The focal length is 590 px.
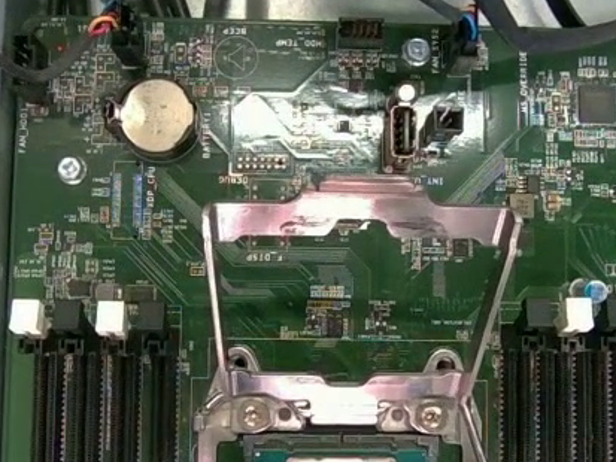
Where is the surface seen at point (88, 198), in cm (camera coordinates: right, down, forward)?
(-6.0, -0.9, 16.3)

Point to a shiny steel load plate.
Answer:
(360,230)

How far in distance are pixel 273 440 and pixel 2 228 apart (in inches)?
3.62

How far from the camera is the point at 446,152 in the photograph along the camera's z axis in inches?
6.56

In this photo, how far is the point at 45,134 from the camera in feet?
0.54

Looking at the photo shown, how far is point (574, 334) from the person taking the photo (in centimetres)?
15.2

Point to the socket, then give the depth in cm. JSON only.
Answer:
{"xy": [287, 419], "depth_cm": 15.0}

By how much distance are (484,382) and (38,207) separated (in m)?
0.13

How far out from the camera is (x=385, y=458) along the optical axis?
0.15m

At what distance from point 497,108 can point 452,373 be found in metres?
0.07

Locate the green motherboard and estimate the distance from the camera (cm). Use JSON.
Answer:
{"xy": [554, 188], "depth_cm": 16.6}

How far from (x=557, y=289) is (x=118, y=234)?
0.12 metres

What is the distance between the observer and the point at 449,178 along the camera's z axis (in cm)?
16.6

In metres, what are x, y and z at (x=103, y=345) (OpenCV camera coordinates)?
(-0.053, 0.030, 0.152)

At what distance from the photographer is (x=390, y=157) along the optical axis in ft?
0.51

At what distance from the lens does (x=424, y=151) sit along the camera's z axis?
0.17 metres

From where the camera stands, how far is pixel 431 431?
0.15 m
